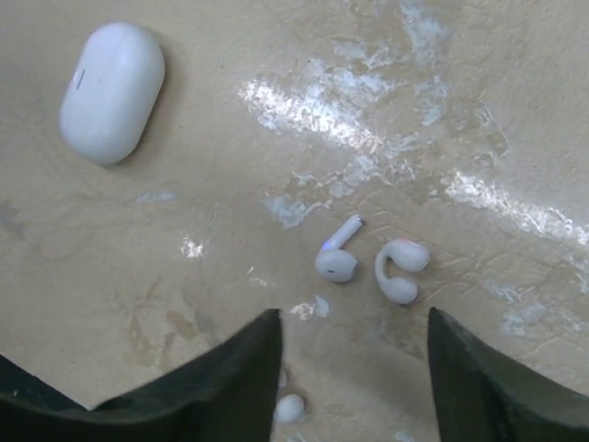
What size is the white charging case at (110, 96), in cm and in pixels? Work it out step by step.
Physical size ≈ 6.5 cm
Endpoints: (86, 158), (138, 27)
Apparent size = sqrt((138 - 86)^2 + (158 - 27)^2) = 141 px
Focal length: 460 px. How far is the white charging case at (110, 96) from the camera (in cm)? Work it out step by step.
Depth = focal length * physical size / apparent size = 460 * 6.5 / 141 = 21.2 cm
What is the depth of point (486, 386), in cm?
8.4
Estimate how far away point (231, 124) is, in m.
0.219
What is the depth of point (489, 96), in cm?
19.4
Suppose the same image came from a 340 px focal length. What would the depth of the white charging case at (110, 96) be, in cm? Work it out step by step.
Depth = focal length * physical size / apparent size = 340 * 6.5 / 141 = 15.7 cm
